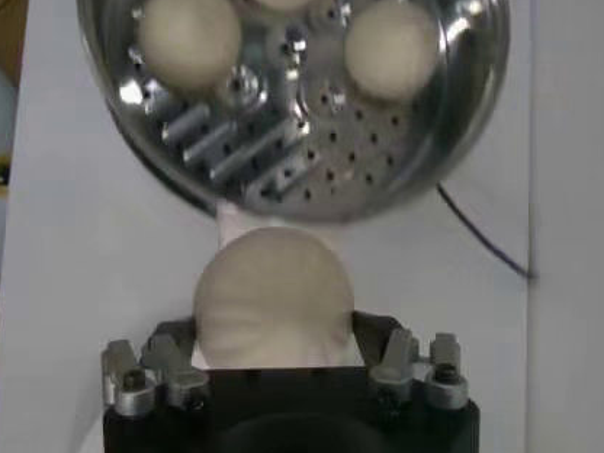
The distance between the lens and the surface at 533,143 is 61.1 cm.
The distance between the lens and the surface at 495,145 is 59.7 cm.
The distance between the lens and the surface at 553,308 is 58.8 cm.
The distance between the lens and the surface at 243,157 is 37.4 cm.
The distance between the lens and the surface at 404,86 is 37.8 cm.
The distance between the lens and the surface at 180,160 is 36.1 cm.
